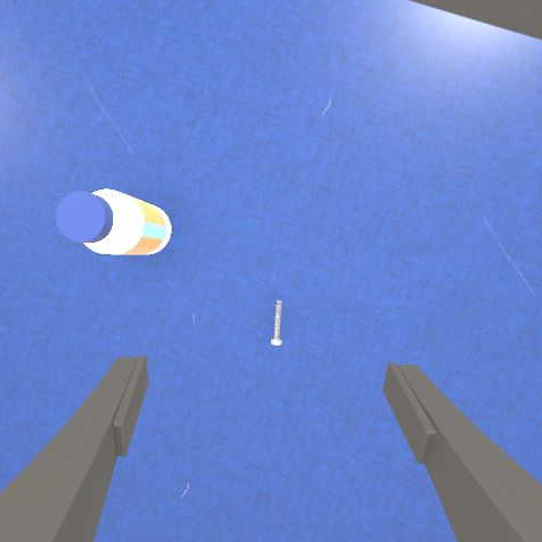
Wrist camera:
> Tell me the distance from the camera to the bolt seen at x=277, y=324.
35.1 cm
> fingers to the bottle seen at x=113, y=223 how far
17.6 cm
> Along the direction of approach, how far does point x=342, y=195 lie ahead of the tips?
24.8 cm
